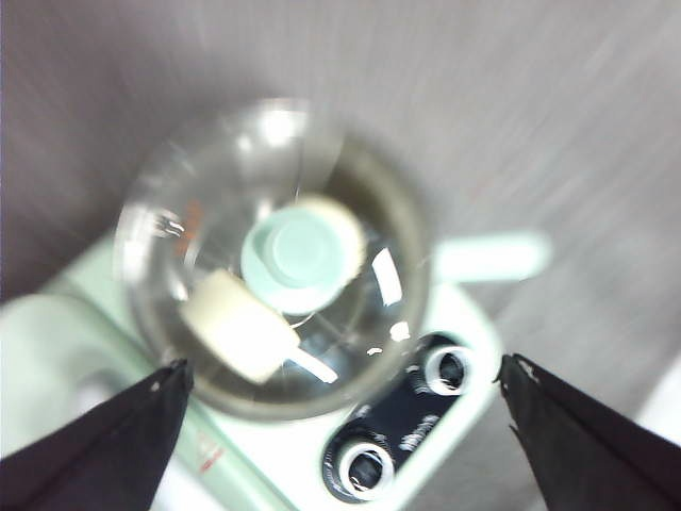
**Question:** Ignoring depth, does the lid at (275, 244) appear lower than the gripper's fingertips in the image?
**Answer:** No.

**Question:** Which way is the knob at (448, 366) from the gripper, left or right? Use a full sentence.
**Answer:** The lateral correction needed for the knob at (448, 366) is to the right.

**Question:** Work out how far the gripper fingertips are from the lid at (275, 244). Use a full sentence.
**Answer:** From the end effector fingertips to the lid at (275, 244) it is 8.6cm.

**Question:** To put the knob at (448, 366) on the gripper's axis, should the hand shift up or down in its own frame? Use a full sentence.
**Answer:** For pointing at the knob at (448, 366), the required vertical shift in the gripper's own frame is down.

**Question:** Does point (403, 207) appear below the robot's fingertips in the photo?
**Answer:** No.

